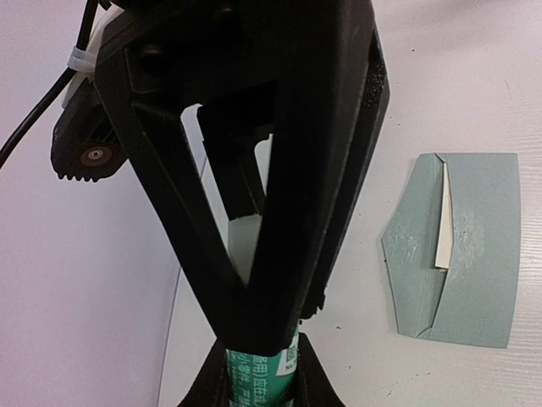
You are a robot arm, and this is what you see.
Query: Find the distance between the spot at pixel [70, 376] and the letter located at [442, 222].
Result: About 64 cm
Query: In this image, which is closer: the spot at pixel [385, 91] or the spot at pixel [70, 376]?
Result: The spot at pixel [385, 91]
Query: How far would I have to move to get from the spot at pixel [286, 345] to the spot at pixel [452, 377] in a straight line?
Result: About 31 cm
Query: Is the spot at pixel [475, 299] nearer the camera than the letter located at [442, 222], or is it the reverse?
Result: The spot at pixel [475, 299]
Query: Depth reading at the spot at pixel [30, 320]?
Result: About 34 cm
